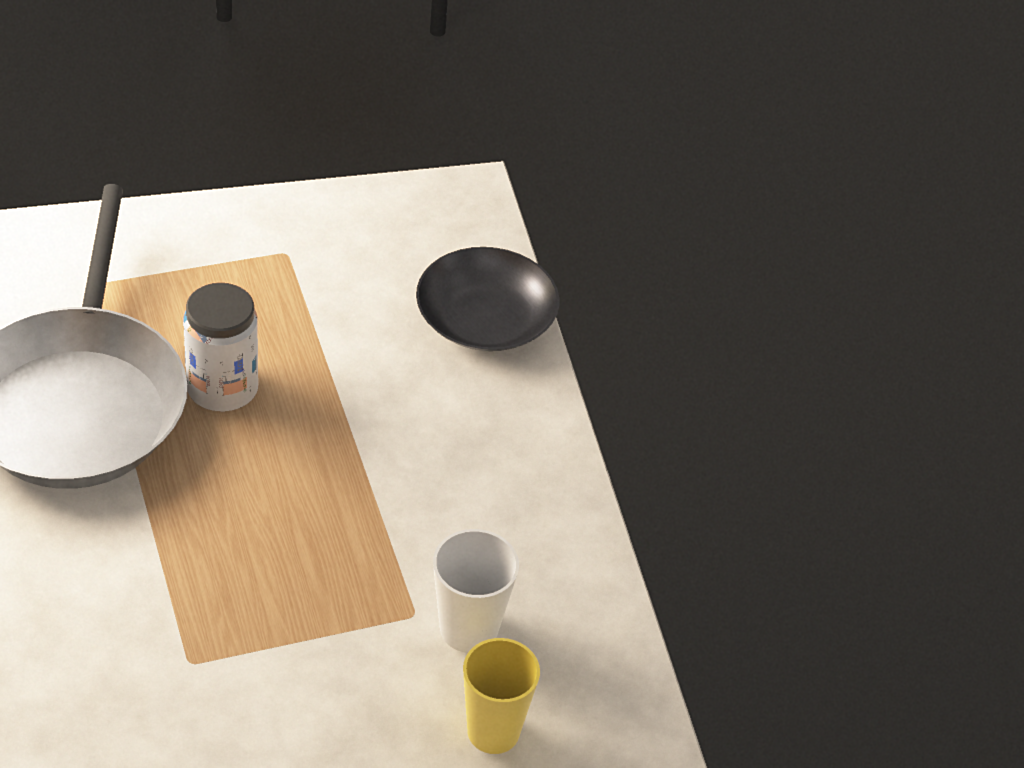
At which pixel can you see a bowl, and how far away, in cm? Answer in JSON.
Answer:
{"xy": [487, 298], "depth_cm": 243.5}

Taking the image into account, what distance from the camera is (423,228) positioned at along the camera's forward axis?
98.78 inches

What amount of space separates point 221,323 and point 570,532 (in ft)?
1.368

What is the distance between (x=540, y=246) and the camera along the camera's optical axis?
350.8cm

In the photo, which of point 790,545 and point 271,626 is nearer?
point 271,626

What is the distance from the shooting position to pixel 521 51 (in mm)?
3840

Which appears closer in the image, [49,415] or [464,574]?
[464,574]

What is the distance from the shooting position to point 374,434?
2.291 metres

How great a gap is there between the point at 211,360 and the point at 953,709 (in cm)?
126.0

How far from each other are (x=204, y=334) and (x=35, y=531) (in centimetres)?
26.1

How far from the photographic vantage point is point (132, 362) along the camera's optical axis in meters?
2.324

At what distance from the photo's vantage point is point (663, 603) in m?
3.041

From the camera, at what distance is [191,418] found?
2286 mm

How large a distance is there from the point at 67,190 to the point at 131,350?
1259mm

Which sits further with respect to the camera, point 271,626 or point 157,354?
point 157,354

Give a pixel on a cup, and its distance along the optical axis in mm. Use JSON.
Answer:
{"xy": [473, 574], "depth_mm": 2116}

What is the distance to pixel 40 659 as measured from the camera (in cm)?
206.7

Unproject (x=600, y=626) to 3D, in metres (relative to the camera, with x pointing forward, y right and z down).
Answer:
(2.145, 0.088, 0.241)

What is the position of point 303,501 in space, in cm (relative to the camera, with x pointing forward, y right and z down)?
(222.2, -21.5, 12.1)
